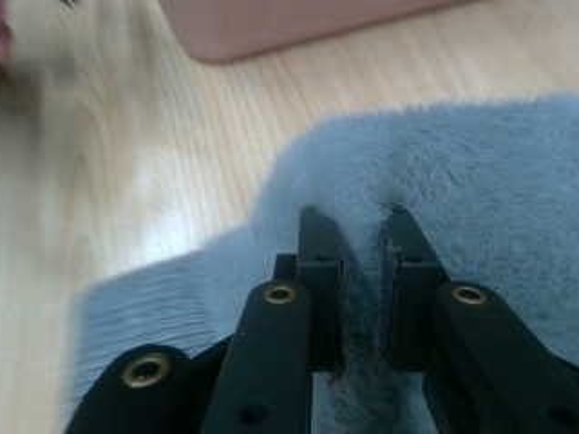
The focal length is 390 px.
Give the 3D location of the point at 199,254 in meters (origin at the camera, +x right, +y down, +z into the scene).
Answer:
(-0.041, 0.017, 0.183)

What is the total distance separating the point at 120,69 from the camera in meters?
0.245

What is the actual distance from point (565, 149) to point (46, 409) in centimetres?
20.8

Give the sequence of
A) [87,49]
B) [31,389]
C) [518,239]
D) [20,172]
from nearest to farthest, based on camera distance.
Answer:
[518,239] < [31,389] < [20,172] < [87,49]

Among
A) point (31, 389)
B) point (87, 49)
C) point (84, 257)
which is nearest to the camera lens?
point (31, 389)

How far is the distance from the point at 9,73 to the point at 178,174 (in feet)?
0.457

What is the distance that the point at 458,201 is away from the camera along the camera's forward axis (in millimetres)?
100

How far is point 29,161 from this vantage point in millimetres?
219

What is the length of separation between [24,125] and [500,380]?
265mm

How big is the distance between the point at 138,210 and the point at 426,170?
0.148 metres

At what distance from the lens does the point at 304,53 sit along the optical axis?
237 millimetres

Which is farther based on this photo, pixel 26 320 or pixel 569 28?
pixel 569 28

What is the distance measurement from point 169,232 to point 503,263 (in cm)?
14.8

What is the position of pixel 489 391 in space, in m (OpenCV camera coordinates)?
(0.025, 0.022, 0.048)

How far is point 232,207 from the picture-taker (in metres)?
0.196

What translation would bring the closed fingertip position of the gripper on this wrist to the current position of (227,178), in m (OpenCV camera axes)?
(-0.047, -0.026, 0.092)

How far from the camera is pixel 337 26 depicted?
23.4 cm

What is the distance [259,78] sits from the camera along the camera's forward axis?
9.13 inches

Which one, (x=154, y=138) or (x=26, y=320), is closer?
(x=26, y=320)

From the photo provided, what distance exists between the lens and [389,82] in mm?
222

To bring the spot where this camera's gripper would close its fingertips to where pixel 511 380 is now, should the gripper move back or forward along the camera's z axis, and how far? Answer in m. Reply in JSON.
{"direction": "back", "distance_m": 0.064}

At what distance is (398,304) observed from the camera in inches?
2.84

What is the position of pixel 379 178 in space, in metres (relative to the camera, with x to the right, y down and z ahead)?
(0.024, -0.010, 0.102)

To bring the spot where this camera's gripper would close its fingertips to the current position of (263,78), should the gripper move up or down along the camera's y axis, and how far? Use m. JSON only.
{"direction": "up", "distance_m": 0.088}

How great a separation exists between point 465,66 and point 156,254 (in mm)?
199

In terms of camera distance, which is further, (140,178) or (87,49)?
(87,49)

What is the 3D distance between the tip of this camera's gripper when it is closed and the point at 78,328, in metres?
0.128
